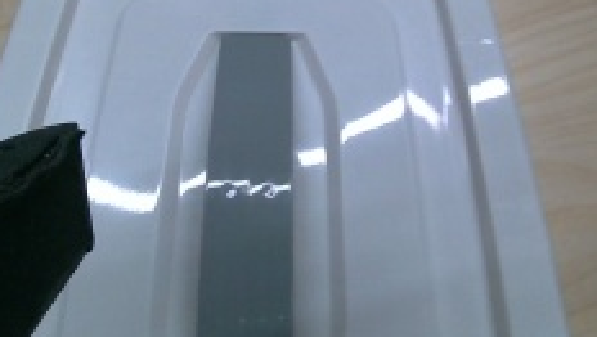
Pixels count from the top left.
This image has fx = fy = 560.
measured distance the point at (284, 209) to the white lid at (279, 232) ... 7 mm
the white lid at (279, 232) distance to camera ... 167 mm
straight-line distance the point at (575, 155) to the point at (256, 88) ... 109 mm
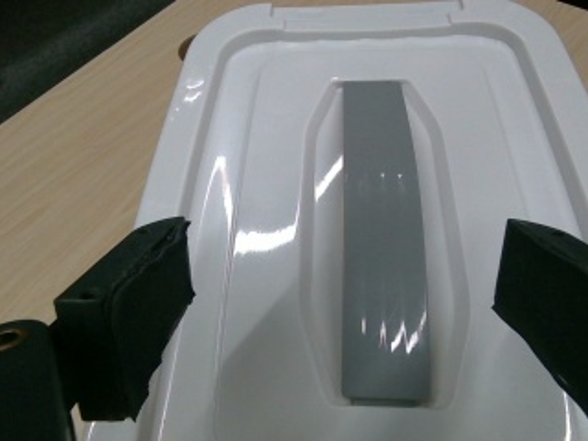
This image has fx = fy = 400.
measured distance the point at (153, 333) to the point at (122, 294) ... 14 mm
the point at (146, 45) distance to camera ... 408 mm
straight-line distance the point at (67, 199) to the point at (125, 383) ... 298 mm
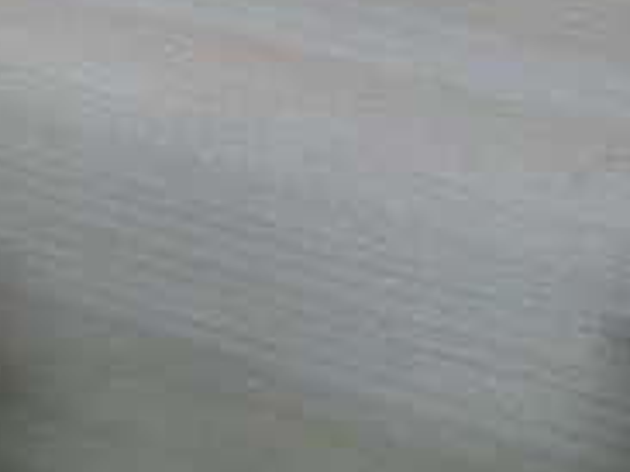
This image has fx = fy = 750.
measured distance the point at (194, 315) to the point at (290, 401) ... 18 mm
the point at (222, 428) distance to camera ... 99 mm
straight-line distance the point at (12, 401) to the point at (332, 415) ... 43 mm
